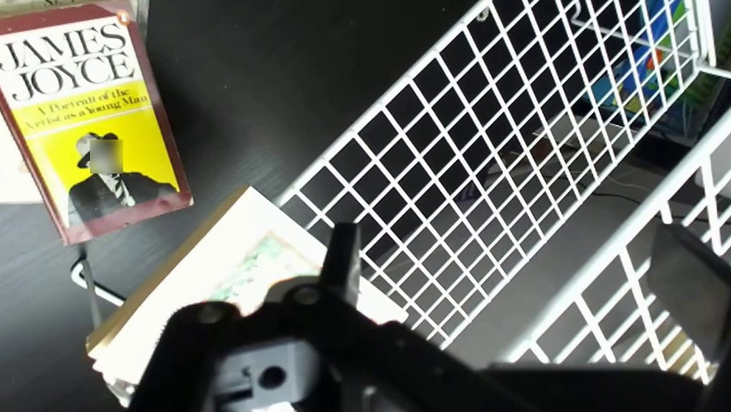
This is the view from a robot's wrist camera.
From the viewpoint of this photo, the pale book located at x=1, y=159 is 43cm away.
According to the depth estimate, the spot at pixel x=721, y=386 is 8cm from the camera.
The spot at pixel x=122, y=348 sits 33cm from the camera.
